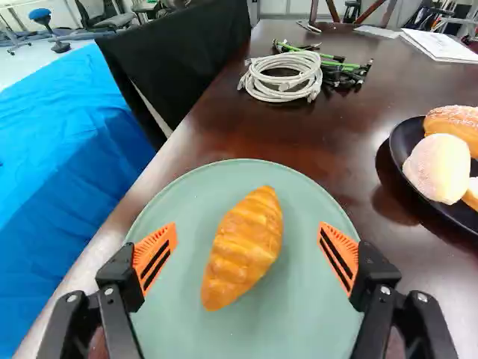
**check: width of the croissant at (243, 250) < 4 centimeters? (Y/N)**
N

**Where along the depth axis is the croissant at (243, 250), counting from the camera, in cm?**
16.2 centimeters

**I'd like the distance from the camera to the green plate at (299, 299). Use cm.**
17.0 centimeters

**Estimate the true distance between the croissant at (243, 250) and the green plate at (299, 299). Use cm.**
7.4 centimeters

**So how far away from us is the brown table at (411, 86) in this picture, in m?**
0.421 meters

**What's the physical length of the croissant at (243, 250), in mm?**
131 millimeters

